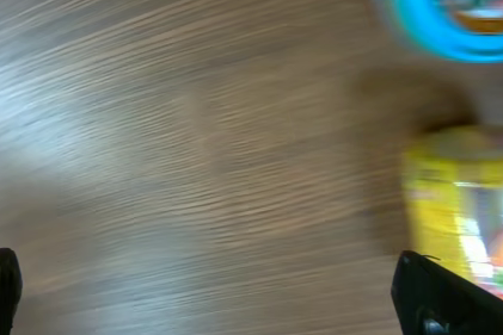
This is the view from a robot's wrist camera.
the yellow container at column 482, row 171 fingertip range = 12.9cm
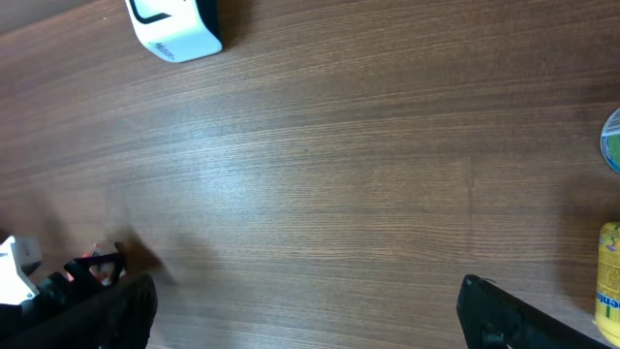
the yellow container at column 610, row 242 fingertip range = 27.9cm
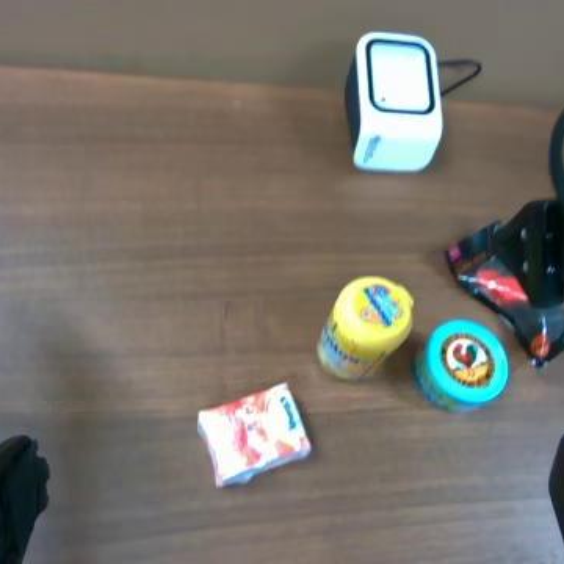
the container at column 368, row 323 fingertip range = 26.7cm
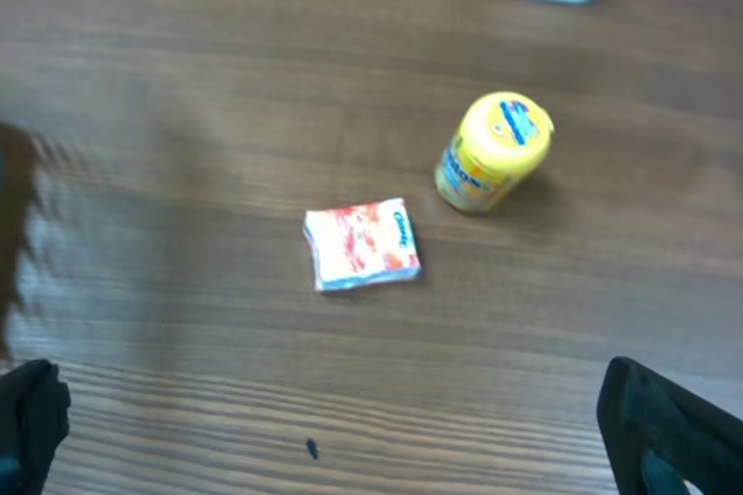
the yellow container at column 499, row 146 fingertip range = 27.5cm
